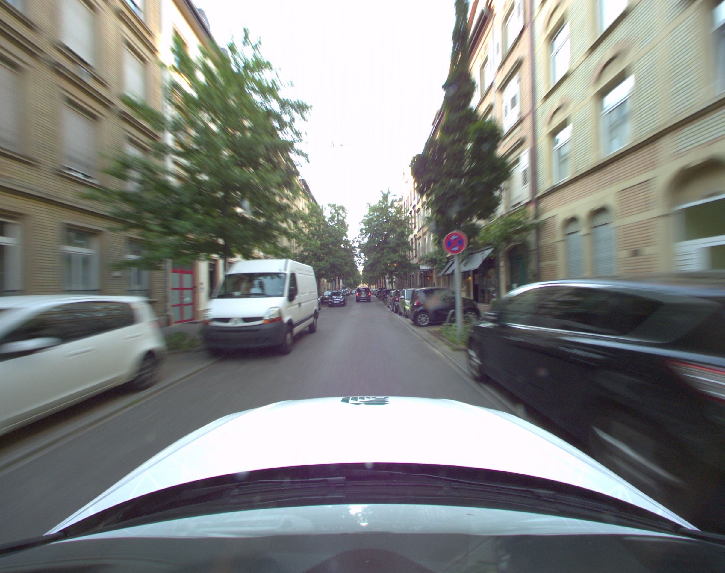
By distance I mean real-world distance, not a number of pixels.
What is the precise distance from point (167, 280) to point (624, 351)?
14.3 metres

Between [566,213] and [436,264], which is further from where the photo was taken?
[436,264]

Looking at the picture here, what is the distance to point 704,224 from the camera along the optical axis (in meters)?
6.46

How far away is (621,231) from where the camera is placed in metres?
7.45

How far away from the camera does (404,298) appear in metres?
15.8

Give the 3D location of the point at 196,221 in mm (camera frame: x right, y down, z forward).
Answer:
(-4563, -1760, 7973)

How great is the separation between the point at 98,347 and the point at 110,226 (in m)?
8.03

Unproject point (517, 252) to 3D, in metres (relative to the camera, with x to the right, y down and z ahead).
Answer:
(7.16, -1.54, 13.49)

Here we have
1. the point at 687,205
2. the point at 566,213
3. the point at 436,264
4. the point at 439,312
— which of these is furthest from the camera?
the point at 436,264

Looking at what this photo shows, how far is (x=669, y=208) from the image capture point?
6422mm

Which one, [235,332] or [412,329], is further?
[412,329]

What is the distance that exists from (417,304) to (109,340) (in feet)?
30.3

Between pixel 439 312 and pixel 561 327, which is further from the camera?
pixel 439 312

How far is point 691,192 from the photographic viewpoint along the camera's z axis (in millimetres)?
6074

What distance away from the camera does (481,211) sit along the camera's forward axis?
771cm

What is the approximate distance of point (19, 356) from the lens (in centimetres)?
292

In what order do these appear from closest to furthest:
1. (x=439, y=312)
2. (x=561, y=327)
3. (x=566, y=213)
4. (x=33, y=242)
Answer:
1. (x=561, y=327)
2. (x=33, y=242)
3. (x=566, y=213)
4. (x=439, y=312)

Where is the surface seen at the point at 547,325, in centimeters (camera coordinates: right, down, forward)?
(191, 39, 301)

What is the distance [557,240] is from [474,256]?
686 cm

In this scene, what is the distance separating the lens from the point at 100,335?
12.7 ft

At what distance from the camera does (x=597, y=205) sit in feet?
26.7

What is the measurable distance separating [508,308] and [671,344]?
2.12 metres

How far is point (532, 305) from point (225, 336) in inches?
229
